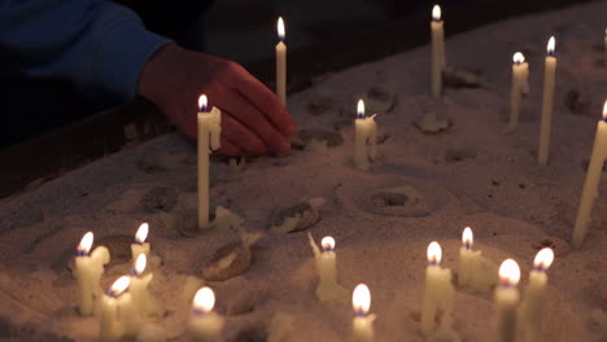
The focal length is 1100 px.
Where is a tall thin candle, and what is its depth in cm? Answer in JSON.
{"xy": [547, 104], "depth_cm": 123.7}
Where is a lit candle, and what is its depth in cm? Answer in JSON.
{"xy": [204, 152], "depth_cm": 111.8}
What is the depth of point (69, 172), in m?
1.242
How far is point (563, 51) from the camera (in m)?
1.570
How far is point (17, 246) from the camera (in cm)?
111.4
